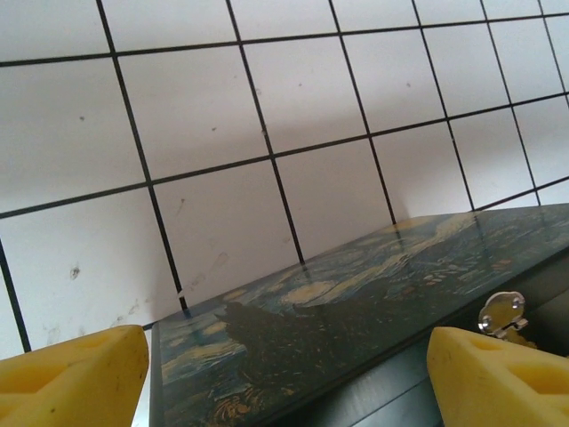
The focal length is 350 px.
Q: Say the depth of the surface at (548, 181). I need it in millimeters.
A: 408
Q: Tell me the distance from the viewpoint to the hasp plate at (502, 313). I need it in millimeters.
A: 125
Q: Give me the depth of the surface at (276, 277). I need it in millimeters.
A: 266
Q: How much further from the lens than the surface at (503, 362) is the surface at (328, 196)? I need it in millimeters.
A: 239
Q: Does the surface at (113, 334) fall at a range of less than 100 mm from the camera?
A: Yes.
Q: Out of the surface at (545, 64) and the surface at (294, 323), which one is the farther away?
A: surface at (545, 64)
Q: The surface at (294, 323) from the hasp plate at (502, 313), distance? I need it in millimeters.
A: 82
